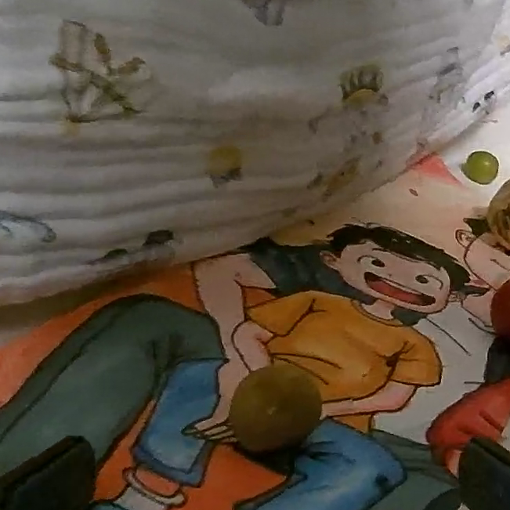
Prompt: How wide must the gripper open to fit around the round olive-brown fruit in centimetres?
Response: 3 centimetres

Prompt: The bulky printed quilt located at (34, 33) and the round olive-brown fruit: which of them is farther from the lens?
Response: the round olive-brown fruit

